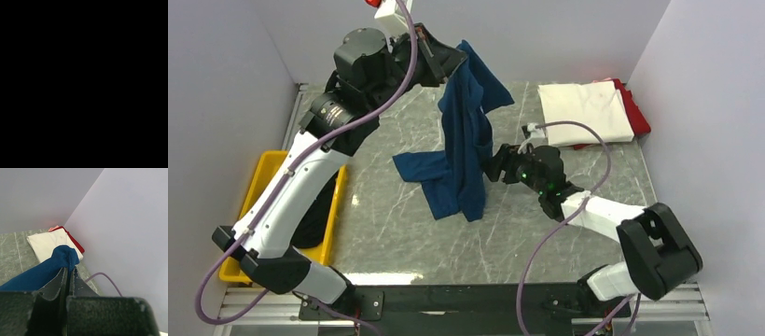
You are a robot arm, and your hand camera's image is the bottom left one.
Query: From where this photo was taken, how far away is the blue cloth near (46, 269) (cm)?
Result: 14
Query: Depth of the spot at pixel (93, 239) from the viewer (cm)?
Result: 85
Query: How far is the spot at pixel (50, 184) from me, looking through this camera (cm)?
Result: 59
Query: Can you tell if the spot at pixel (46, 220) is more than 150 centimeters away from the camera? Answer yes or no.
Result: no
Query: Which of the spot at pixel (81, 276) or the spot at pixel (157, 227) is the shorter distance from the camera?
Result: spot at pixel (157, 227)
